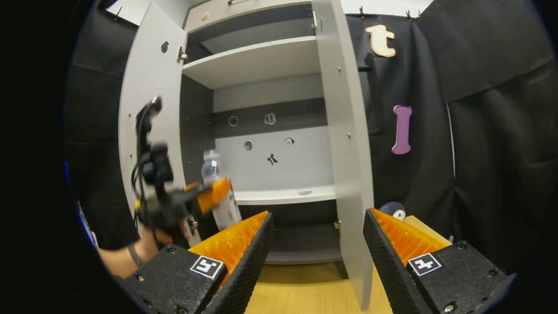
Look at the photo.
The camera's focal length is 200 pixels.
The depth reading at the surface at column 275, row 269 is 566 millimetres.
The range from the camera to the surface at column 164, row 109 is 540 millimetres.
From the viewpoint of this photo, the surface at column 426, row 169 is 834 millimetres away.
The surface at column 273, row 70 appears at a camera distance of 704 millimetres.
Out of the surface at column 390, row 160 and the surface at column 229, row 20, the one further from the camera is the surface at column 390, row 160.
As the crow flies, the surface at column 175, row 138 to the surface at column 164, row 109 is 120 millimetres.
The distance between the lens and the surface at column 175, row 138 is 605 millimetres.
